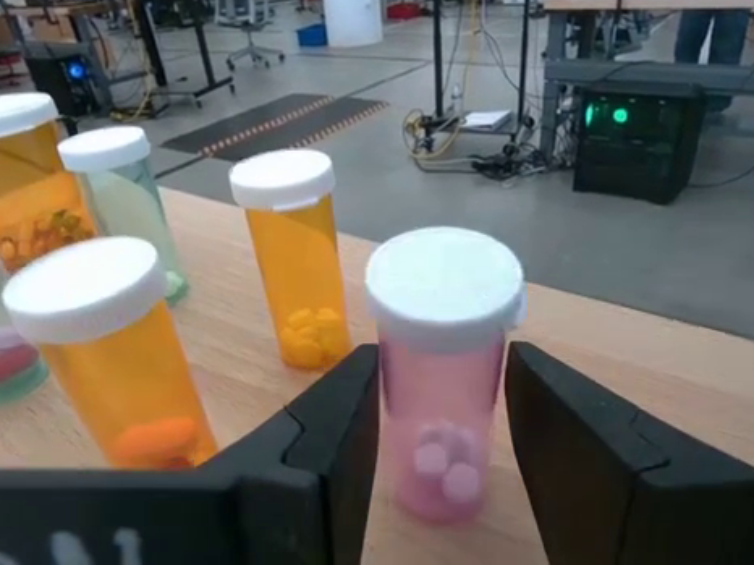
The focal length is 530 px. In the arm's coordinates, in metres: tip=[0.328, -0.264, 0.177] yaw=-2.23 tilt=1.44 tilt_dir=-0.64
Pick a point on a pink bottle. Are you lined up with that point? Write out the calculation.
Pink bottle: pixel (444, 272)
Going straight down, the gripper lands at: (447, 364)
Offset right in the picture ≈ 0.000 m
Offset up in the picture ≈ -0.004 m
Picture right, in the arm's axes = (cos(yaw), sin(yaw)) = (cos(-2.23), sin(-2.23)) = (-0.612, -0.790)
Picture up, in the arm's axes = (-sin(yaw), cos(yaw)) = (0.790, -0.612)
Move = offset right × picture right + offset up × picture up = 0.000 × (-0.612, -0.790) + (-0.004) × (0.790, -0.612) = (-0.003, 0.002) m
Goal = tip + move = (0.328, -0.264) + (-0.003, 0.002) = (0.325, -0.262) m
Length of the move = √((-0.003)² + 0.002²) = 0.004 m
Lined up (within 0.02 m)? 0.004 < 0.02, so yes
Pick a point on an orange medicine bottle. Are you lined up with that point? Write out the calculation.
Orange medicine bottle: pixel (84, 298)
Going straight down, the gripper lands at: (447, 364)
Offset right in the picture ≈ -0.064 m
Offset up in the picture ≈ -0.009 m (measured parallel to the ground, though from here the point appears above the landing spot)
Picture right, in the arm's axes = (cos(yaw), sin(yaw)) = (cos(-2.23), sin(-2.23)) = (-0.612, -0.790)
Picture up, in the arm's axes = (-sin(yaw), cos(yaw)) = (0.790, -0.612)
Move = offset right × picture right + offset up × picture up = -0.064 × (-0.612, -0.790) + (-0.009) × (0.790, -0.612) = (0.032, 0.056) m
Goal = tip + move = (0.328, -0.264) + (0.032, 0.056) = (0.360, -0.208) m
Length of the move = √(0.032² + 0.056²) = 0.064 m
Lined up (within 0.02 m)? 0.064 ≥ 0.02, so no
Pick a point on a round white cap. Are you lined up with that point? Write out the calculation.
Round white cap: pixel (282, 178)
Going straight down, the gripper lands at: (447, 364)
Offset right in the picture ≈ -0.037 m
Offset up in the picture ≈ 0.042 m
Picture right, in the arm's axes = (cos(yaw), sin(yaw)) = (cos(-2.23), sin(-2.23)) = (-0.612, -0.790)
Picture up, in the arm's axes = (-sin(yaw), cos(yaw)) = (0.790, -0.612)
Move = offset right × picture right + offset up × picture up = -0.037 × (-0.612, -0.790) + 0.042 × (0.790, -0.612) = (0.056, 0.004) m
Goal = tip + move = (0.328, -0.264) + (0.056, 0.004) = (0.384, -0.260) m
Length of the move = √(0.056² + 0.004²) = 0.056 m
Lined up (within 0.02 m)? 0.056 ≥ 0.02, so no
